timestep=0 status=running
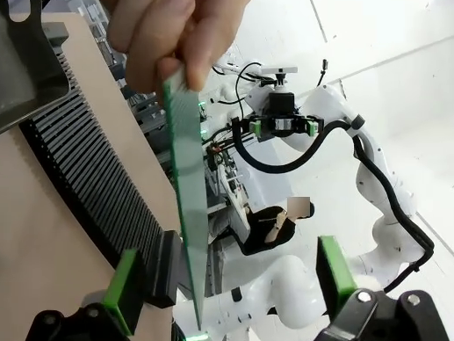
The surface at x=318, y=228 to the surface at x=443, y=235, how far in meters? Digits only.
1.59

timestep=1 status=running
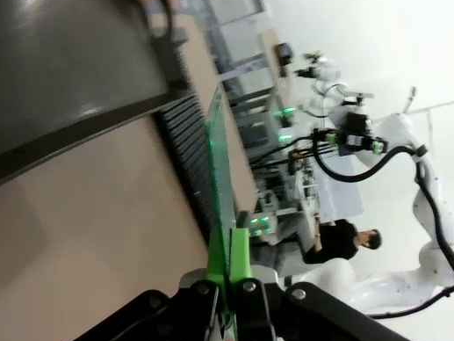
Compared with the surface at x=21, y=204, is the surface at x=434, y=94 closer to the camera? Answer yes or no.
No

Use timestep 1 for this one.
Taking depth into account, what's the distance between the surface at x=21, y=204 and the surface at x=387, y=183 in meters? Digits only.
4.79

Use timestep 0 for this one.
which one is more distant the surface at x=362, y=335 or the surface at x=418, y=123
surface at x=418, y=123

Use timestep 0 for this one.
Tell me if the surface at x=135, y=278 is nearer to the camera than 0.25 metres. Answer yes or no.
Yes

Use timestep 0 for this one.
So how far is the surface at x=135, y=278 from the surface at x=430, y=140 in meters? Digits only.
5.05

